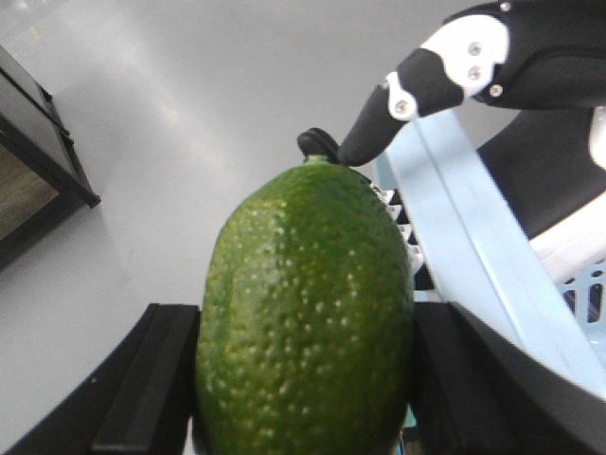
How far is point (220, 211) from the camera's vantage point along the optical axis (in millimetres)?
1573

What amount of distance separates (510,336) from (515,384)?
15.2 cm

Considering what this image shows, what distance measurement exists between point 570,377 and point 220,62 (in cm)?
228.9

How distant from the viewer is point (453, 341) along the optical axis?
0.098 m

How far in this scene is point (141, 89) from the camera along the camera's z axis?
2.444m

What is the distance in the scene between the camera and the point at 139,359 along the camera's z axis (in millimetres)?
94

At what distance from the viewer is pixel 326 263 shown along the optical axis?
97 millimetres

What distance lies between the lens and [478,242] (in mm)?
245

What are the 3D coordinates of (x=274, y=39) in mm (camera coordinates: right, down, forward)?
(-124, -811, 2206)

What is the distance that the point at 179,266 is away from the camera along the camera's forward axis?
1.485 meters

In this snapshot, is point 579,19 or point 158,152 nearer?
point 579,19

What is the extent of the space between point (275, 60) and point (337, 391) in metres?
2.110

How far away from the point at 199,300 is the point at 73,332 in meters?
0.475

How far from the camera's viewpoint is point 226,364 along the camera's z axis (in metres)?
0.094

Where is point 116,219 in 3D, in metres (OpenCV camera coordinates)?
(-0.702, 0.027, 1.803)

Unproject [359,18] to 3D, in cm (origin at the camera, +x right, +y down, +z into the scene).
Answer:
(24.9, -82.3, 200.2)

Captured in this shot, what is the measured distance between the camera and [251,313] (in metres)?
0.095

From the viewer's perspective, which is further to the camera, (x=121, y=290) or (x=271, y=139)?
(x=271, y=139)

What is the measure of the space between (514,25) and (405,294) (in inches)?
6.43

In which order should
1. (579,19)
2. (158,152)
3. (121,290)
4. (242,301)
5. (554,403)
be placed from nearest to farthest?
(554,403)
(242,301)
(579,19)
(121,290)
(158,152)

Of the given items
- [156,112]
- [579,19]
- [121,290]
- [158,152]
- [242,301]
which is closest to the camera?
[242,301]

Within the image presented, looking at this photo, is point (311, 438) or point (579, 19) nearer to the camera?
point (311, 438)

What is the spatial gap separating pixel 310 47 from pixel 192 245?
3.382 feet
